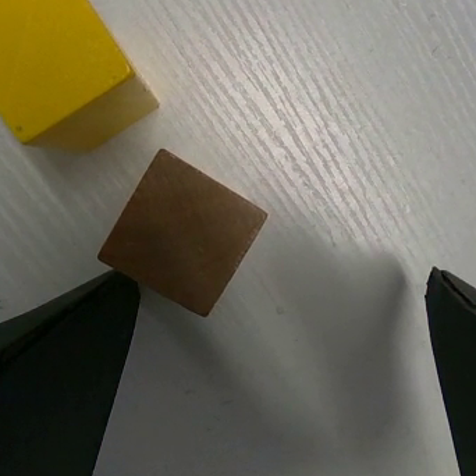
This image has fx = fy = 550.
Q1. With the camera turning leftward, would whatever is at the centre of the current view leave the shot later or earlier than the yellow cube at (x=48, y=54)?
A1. earlier

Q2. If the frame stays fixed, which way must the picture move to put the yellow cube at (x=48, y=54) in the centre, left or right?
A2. right

